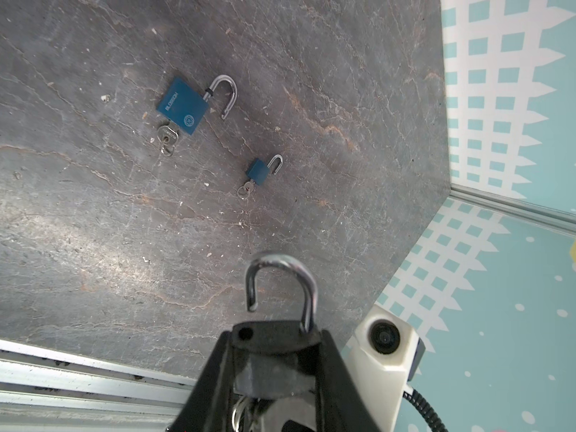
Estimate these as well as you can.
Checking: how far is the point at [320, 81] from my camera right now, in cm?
32
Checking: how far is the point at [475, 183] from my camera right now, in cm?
74
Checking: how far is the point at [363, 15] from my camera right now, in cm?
33
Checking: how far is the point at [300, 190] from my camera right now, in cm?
37
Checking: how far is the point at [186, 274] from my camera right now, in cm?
30
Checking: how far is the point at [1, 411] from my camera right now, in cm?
22
